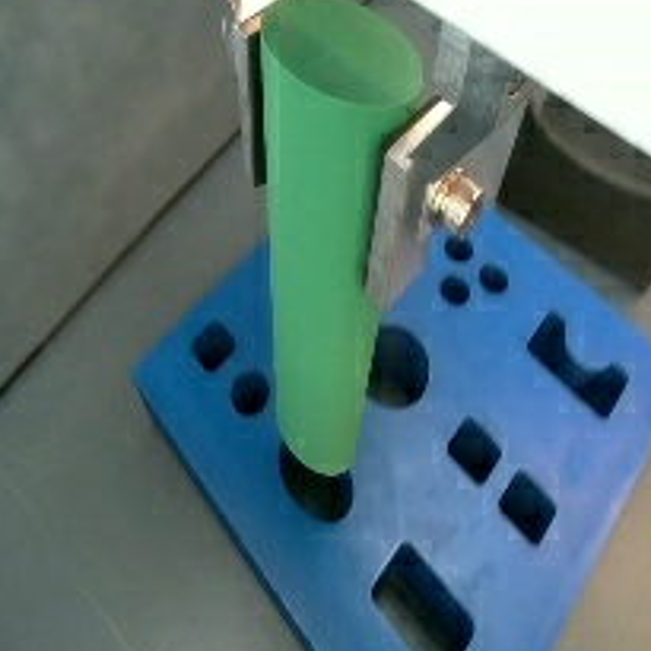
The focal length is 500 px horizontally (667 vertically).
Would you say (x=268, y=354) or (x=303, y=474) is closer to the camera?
(x=268, y=354)

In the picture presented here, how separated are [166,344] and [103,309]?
10.1 centimetres

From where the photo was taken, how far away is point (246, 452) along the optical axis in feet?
0.871

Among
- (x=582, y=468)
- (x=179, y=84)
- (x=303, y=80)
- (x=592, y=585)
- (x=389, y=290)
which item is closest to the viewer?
(x=303, y=80)

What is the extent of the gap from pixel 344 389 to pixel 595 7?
13.7cm

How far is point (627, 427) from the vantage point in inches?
11.01

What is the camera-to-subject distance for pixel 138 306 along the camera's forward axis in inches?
14.31

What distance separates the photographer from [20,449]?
0.314m

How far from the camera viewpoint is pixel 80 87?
354mm

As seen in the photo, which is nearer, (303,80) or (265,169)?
(303,80)

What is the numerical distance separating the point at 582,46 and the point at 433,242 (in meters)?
0.262

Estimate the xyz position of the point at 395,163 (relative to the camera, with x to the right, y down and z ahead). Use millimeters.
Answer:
(16, -28, 116)

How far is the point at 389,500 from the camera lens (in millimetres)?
258

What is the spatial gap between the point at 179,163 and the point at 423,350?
237 millimetres

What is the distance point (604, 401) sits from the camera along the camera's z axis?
12.11 inches

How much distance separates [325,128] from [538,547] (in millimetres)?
203

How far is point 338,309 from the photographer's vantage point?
0.550 feet

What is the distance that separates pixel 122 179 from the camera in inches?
14.76

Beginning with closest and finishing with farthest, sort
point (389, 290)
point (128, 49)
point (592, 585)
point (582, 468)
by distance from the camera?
point (389, 290) < point (582, 468) < point (592, 585) < point (128, 49)

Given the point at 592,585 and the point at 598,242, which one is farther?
the point at 598,242

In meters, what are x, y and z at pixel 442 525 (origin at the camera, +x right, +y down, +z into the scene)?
(0.058, 0.075, 0.253)

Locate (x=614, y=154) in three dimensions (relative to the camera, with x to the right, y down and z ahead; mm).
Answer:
(241, -108, 425)

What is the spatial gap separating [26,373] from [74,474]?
75 millimetres
